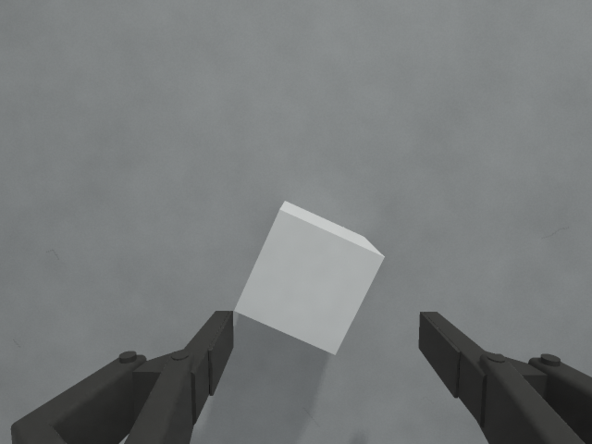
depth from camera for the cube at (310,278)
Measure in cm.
around 13.5 centimeters

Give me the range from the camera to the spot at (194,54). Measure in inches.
around 6.6 inches

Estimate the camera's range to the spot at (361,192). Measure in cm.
around 17.4 centimeters

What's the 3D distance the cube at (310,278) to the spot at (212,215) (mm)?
around 68 millimeters

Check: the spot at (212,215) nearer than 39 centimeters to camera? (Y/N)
Y

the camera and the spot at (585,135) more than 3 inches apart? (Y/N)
Y

